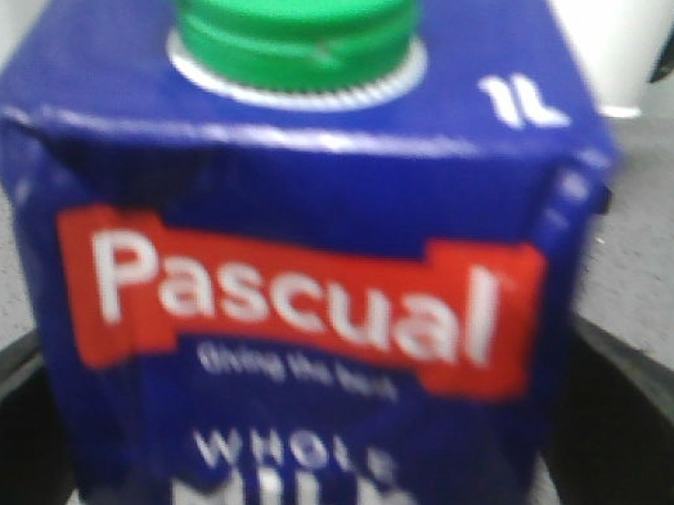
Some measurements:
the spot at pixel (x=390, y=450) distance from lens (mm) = 85
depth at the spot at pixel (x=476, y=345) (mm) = 74
